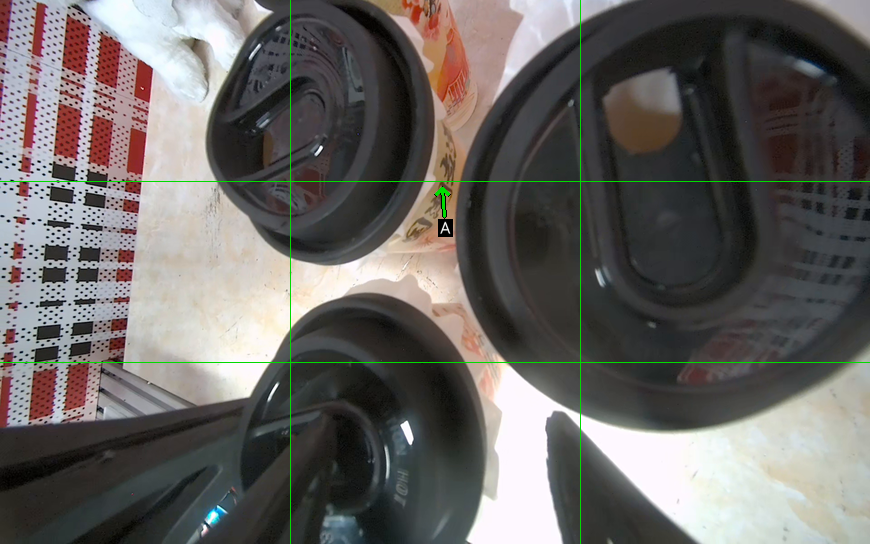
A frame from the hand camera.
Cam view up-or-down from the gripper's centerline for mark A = up
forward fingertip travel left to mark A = 0.07 m
